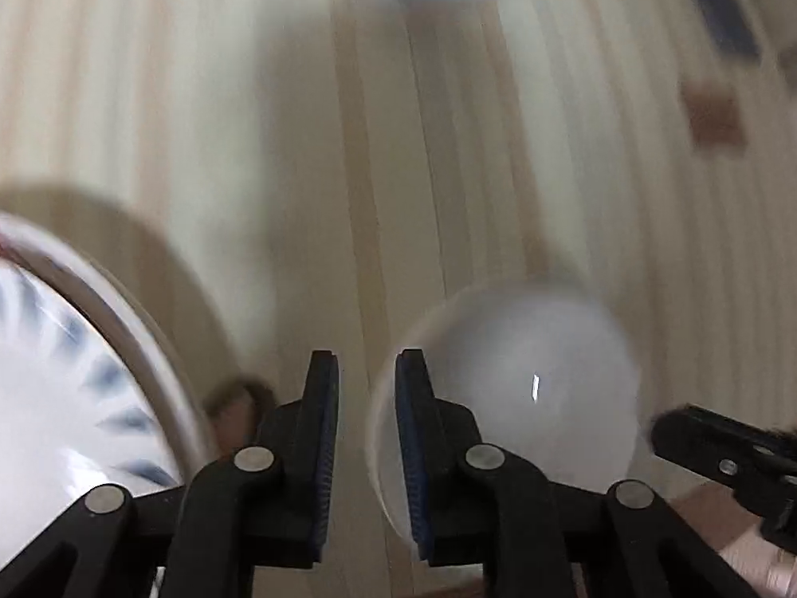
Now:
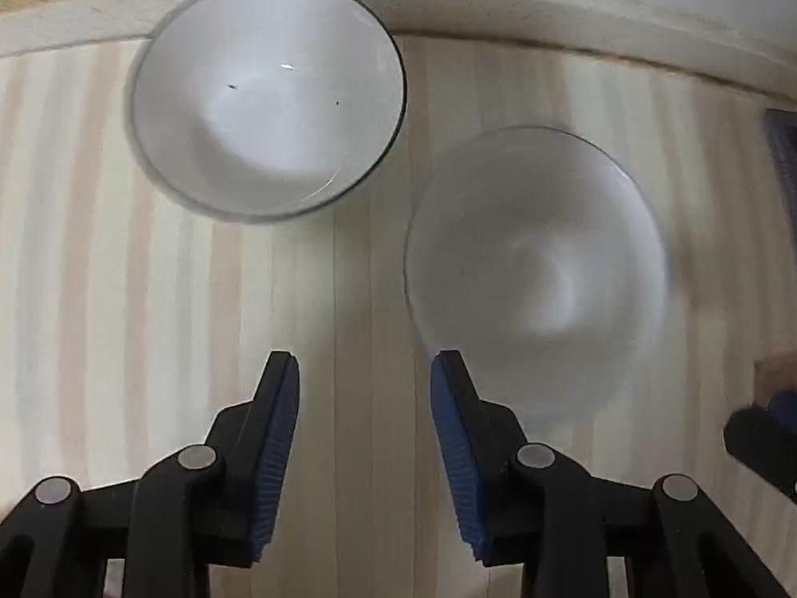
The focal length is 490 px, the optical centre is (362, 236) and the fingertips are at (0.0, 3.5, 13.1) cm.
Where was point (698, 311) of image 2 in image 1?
[615, 52]
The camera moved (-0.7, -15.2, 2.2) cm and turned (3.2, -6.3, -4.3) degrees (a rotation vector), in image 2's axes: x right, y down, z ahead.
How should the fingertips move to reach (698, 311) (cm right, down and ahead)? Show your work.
In image 1: (615, 52)
Lens distortion: too large to triangulate
Depth: about 25.9 cm
Right of the camera: about 21.7 cm
Down from the camera: about 4.8 cm
From the fingertips = (right, down, depth) - fingertips = (21.7, 4.8, 25.9) - (0.0, 3.5, 13.1) = (21.7, 1.3, 12.8) cm
Between the fingers? no
